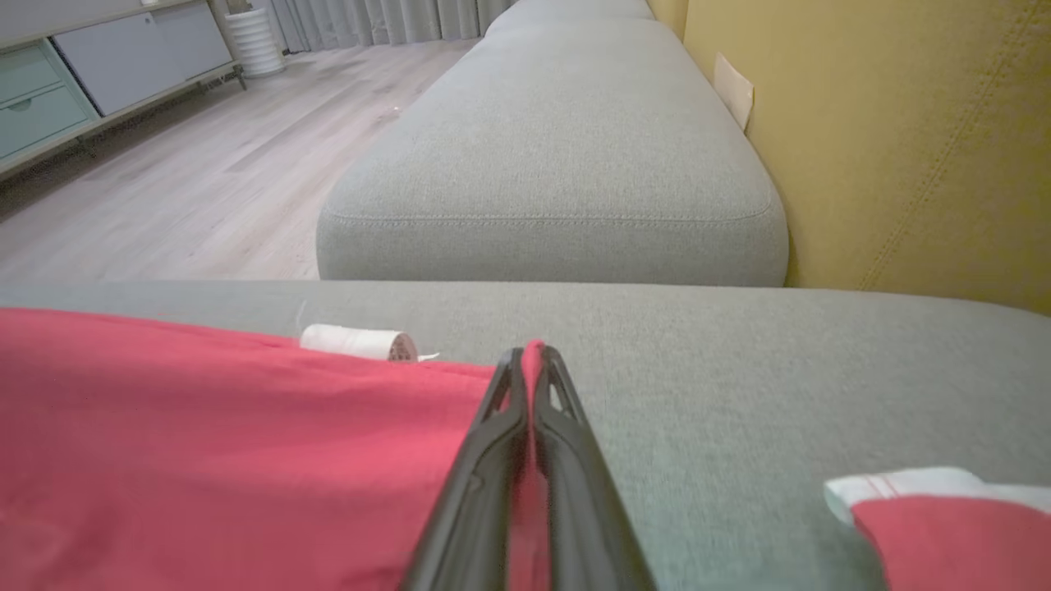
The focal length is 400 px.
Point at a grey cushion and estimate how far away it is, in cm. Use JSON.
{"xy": [563, 169], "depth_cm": 45.0}
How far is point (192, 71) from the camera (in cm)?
206.7
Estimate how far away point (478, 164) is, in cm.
47.1
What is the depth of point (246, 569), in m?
0.133
